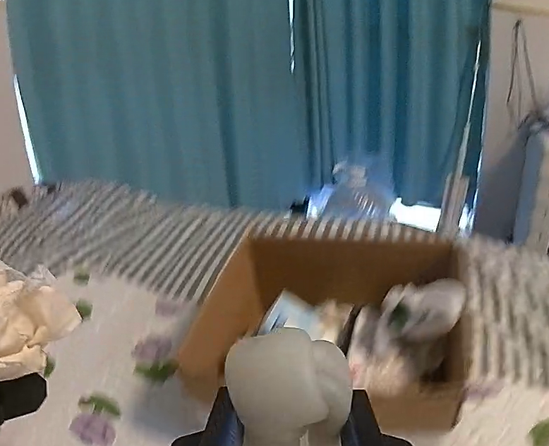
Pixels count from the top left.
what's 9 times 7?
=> it's 63
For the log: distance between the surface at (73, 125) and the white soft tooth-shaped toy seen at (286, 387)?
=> 113.5 cm.
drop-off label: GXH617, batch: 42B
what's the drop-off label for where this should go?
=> the drop-off label is GXH617.
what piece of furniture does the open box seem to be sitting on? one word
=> bed
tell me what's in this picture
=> a gripper holds a soft-looking white object in front of an open cardboard box of items on a bed with striped and floral covers, with blue-green curtains behind.
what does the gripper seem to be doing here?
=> it seems to be holding a white lumpy object near an open box on a bed.
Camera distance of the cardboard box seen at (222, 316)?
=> 38.9 cm.
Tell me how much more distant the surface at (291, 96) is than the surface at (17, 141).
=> 125.5 cm.
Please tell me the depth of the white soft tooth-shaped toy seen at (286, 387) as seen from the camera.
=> 10.7 cm.
